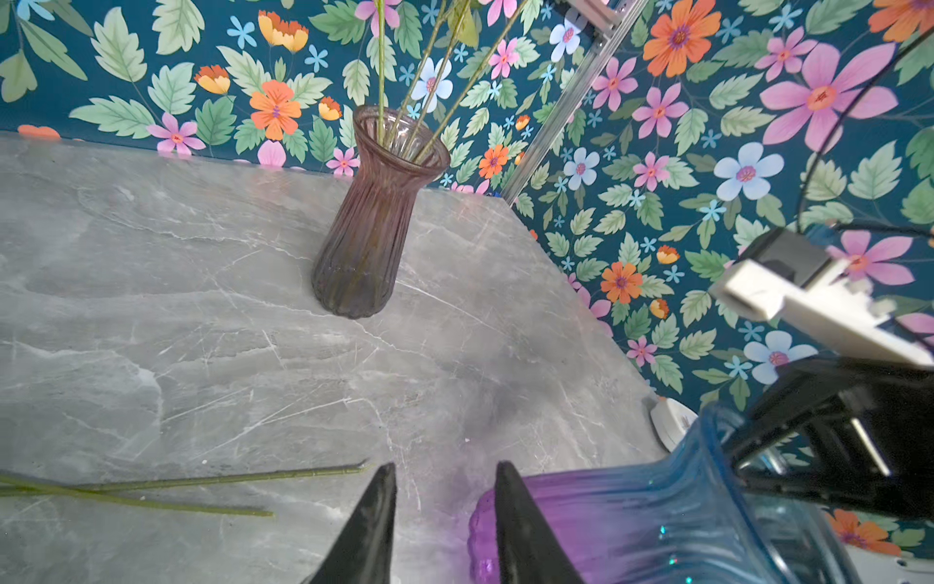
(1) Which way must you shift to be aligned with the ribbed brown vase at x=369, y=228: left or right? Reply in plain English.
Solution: To center on the ribbed brown vase at x=369, y=228, the arm must translate left.
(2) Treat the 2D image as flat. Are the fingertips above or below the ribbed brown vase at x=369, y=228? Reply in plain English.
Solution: The fingertips appear below the ribbed brown vase at x=369, y=228 in the 2D image.
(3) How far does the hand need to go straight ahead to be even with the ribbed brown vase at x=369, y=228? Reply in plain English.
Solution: Along the gripper's pointing direction, the ribbed brown vase at x=369, y=228 lies ahead of the fingertips by 0.275 m.
